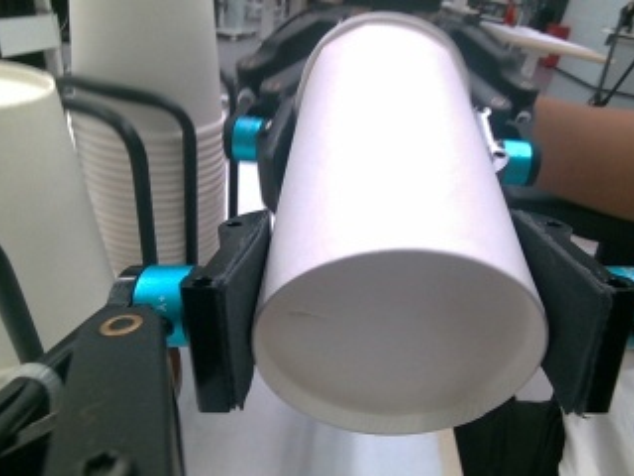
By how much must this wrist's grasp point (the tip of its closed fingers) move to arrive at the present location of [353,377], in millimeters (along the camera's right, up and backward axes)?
(-11, -21, 24)

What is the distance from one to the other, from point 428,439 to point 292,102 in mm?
174

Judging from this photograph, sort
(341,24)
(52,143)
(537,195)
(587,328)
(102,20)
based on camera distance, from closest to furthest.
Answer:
(587,328)
(52,143)
(341,24)
(102,20)
(537,195)

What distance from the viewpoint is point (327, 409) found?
92 mm

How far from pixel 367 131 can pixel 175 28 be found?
139mm

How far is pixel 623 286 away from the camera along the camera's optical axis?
0.225 ft

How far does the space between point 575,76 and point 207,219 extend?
15.346 ft

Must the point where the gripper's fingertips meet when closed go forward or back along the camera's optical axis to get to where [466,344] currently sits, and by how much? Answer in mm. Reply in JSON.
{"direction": "back", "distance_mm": 30}

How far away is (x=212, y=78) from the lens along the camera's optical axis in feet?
0.711

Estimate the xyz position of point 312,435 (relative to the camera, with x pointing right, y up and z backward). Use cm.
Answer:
(-0.2, -9.5, -20.8)

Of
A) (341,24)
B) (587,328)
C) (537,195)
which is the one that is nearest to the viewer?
(587,328)

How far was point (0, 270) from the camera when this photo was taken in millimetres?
118

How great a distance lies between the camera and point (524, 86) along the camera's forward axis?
0.155 m

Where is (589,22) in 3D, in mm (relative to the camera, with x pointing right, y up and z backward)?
(2394, 1892, -3573)

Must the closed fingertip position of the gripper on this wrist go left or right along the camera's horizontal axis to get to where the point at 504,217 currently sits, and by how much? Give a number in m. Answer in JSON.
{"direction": "right", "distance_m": 0.020}

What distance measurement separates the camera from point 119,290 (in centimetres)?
8.8

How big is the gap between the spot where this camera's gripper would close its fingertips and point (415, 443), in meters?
0.139

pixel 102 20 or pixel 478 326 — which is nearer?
pixel 478 326

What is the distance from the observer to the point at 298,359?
87 mm

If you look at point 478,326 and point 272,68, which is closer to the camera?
point 478,326

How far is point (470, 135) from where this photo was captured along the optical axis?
0.334 ft

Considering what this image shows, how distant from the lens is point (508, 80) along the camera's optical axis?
159 millimetres

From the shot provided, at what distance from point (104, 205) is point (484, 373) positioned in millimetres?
202

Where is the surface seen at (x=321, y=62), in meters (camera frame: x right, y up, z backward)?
(0.002, 0.063, -0.155)

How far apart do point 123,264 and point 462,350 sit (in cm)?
20.4

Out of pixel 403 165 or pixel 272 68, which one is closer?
pixel 403 165
